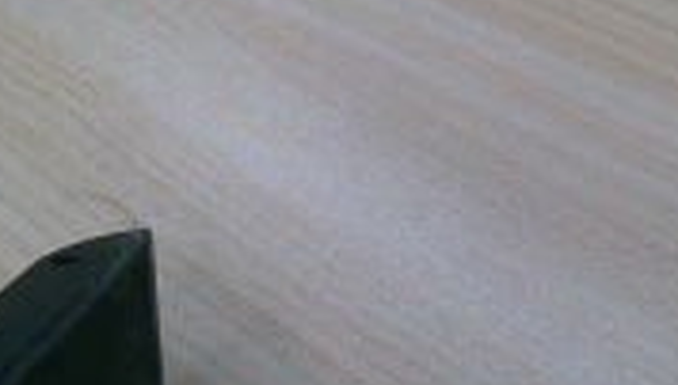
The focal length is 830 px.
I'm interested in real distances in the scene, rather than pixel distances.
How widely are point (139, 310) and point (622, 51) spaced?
0.279ft

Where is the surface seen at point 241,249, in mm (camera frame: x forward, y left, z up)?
(114, 13, -8)

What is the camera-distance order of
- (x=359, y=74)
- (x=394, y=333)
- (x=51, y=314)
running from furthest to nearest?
1. (x=359, y=74)
2. (x=394, y=333)
3. (x=51, y=314)

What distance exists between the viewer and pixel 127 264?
7.7 cm

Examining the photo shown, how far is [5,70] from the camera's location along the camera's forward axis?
5.22 inches

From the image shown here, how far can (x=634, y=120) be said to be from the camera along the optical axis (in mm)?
119

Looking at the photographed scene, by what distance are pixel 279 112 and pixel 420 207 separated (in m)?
0.03

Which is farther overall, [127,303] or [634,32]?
[634,32]

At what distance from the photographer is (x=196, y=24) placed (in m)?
0.13

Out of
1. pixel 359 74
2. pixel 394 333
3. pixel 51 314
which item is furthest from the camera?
pixel 359 74

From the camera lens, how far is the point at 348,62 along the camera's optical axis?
0.13 meters

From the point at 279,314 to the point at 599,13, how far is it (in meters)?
0.07

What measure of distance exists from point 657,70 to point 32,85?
0.313 feet

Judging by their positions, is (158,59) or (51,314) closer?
(51,314)

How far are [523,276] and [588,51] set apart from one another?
4.0 cm

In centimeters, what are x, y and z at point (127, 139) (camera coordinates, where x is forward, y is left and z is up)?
(12.4, 3.1, 0.8)

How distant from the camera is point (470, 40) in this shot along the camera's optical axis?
129mm

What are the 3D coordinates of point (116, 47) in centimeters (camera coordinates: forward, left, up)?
(13.3, 3.4, 2.3)

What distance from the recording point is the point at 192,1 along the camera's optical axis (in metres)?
0.14

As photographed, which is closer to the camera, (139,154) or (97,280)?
(97,280)

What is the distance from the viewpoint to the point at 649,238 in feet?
0.36

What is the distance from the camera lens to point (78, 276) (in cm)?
7.3
